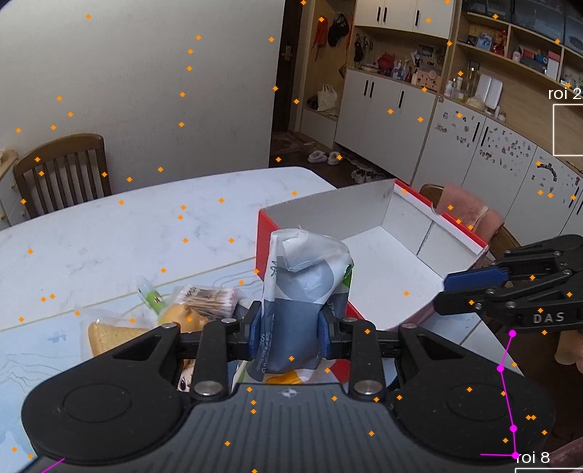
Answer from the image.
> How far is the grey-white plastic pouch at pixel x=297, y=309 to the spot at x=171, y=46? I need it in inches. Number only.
48.0
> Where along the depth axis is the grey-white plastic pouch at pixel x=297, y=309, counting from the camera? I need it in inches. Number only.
5.1
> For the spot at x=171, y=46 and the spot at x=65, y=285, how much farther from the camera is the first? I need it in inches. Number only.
20.7
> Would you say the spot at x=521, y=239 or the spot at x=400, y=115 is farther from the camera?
spot at x=400, y=115
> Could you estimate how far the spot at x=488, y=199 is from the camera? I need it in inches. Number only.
58.8
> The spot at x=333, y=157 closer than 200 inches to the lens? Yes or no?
yes
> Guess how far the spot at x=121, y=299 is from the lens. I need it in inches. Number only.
13.0
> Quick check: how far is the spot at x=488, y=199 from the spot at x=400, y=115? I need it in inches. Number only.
37.9
